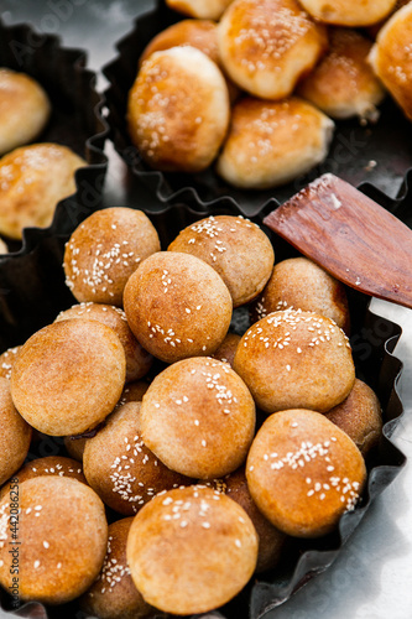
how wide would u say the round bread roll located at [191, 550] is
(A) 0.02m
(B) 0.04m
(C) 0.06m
C
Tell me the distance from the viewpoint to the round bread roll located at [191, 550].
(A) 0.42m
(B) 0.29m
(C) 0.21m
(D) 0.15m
A
